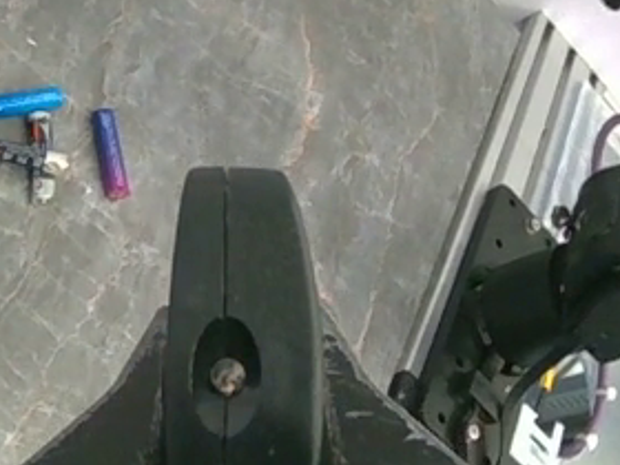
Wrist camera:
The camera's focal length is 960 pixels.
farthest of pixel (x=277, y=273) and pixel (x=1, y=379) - pixel (x=1, y=379)
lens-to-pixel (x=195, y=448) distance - 8.3 centimetres
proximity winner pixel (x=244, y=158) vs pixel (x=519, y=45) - pixel (x=244, y=158)
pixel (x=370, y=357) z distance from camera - 52.0 centimetres
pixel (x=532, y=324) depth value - 54.8 centimetres
